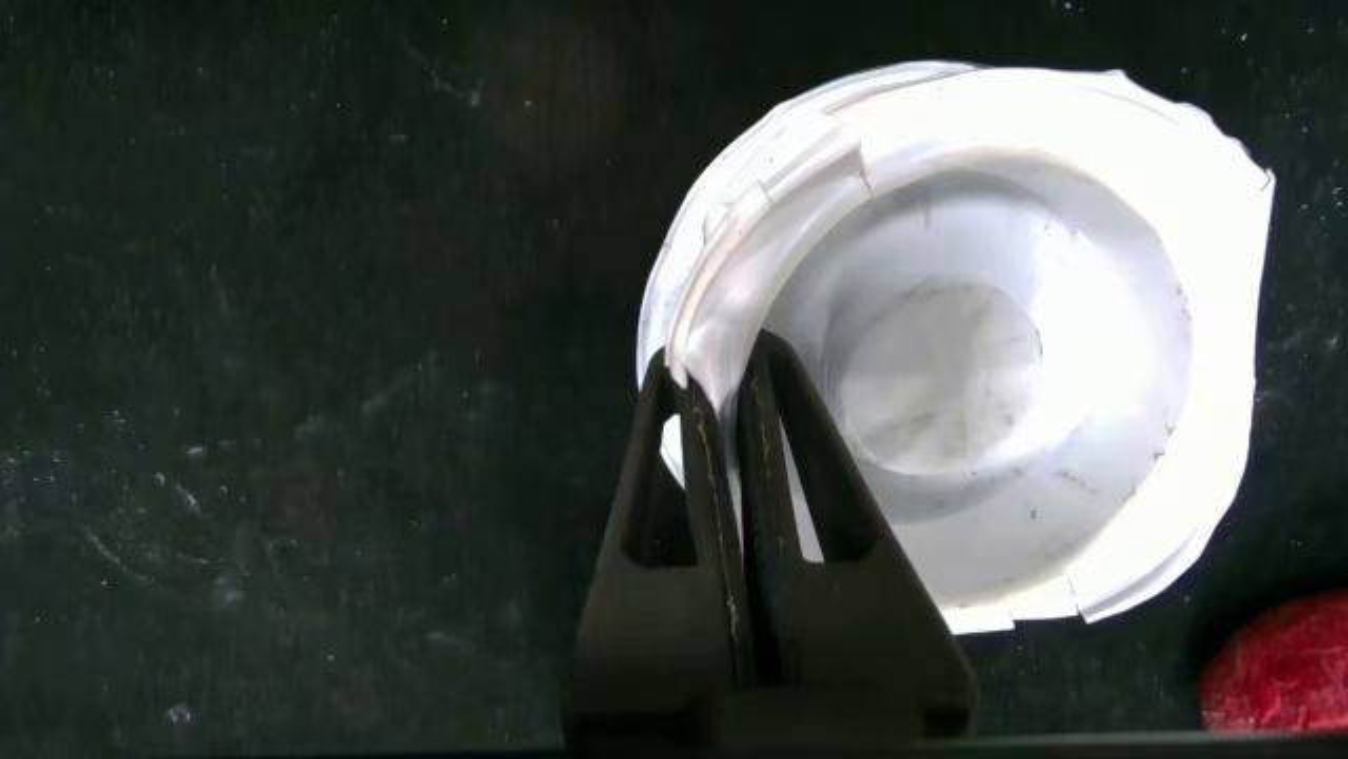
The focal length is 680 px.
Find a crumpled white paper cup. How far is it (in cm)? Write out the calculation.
Pixel: (990, 361)
Endpoints: (763, 121), (1233, 494)
Size in pixels = √((1233 − 763)² + (494 − 121)²) = 600 px
Actual size ≈ 10.6 cm
Depth = focal length × actual size / size in pixels = 680 × 10.6 / 600 = 12.0 cm
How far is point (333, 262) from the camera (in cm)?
12.1
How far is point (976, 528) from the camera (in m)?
0.128
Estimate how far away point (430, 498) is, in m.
0.139
